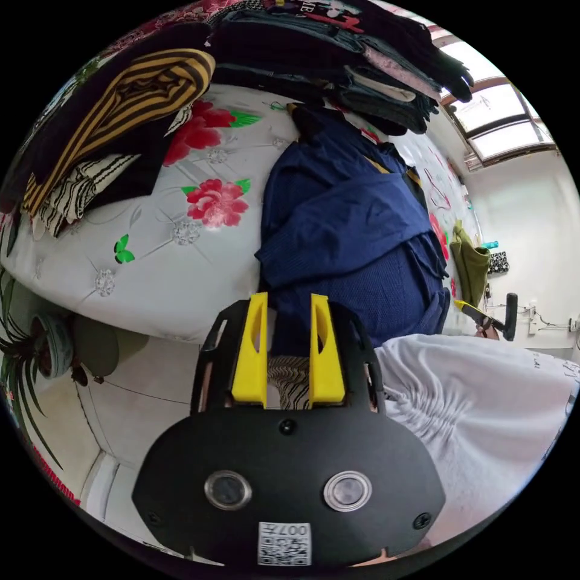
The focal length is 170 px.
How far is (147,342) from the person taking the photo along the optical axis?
2.482ft

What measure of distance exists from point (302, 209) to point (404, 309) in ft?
0.889

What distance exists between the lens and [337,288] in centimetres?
23.3

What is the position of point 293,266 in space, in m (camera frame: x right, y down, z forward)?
(0.002, -0.032, 0.198)

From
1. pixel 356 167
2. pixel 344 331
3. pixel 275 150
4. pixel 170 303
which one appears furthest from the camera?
pixel 356 167

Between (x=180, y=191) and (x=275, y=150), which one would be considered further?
(x=275, y=150)

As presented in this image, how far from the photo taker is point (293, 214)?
0.205 meters

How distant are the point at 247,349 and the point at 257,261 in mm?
137

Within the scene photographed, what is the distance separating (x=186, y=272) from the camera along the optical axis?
0.542 feet

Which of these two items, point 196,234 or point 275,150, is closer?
point 196,234

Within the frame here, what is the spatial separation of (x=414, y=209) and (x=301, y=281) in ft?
1.369

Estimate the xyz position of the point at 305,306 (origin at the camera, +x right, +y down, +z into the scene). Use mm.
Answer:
(17, 15, 212)

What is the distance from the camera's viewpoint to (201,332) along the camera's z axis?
7.01 inches

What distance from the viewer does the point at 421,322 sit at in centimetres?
32.0

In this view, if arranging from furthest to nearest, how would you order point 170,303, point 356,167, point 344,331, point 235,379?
point 356,167, point 170,303, point 344,331, point 235,379

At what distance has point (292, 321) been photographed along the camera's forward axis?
20.5 centimetres

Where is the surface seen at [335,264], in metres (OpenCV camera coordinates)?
(0.060, -0.041, 0.226)

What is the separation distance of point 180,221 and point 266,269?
122 millimetres

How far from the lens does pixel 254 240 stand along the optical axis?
0.199 meters

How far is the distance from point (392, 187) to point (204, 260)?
439 mm

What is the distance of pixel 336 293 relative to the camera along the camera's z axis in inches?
9.12

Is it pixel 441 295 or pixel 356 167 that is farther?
pixel 441 295

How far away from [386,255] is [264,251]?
242mm
